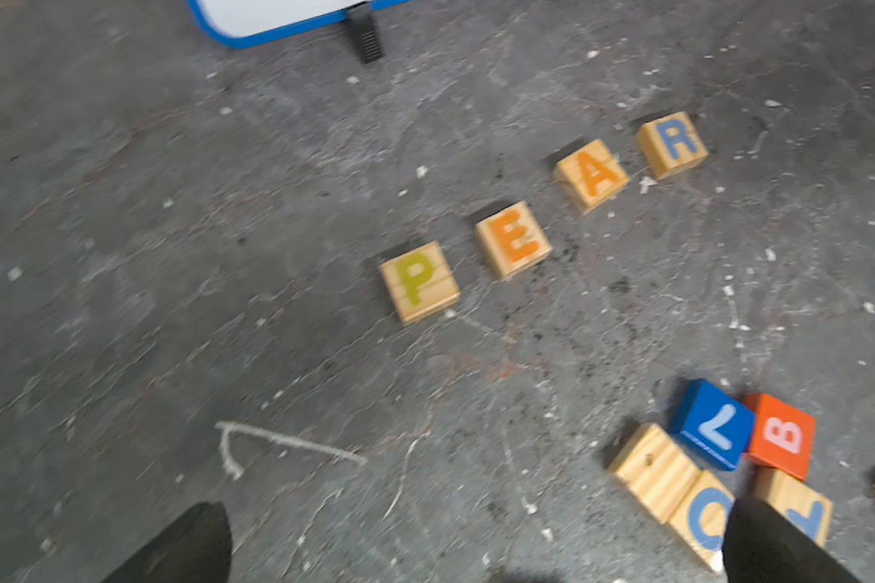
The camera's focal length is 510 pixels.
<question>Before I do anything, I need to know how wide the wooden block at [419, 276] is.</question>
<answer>31 mm</answer>
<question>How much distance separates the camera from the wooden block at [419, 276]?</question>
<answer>253 mm</answer>
